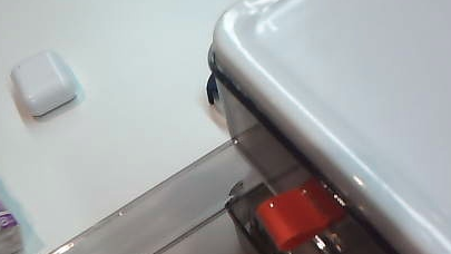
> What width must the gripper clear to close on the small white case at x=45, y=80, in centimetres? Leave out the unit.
4.2
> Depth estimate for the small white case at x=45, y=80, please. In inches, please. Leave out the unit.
15.3
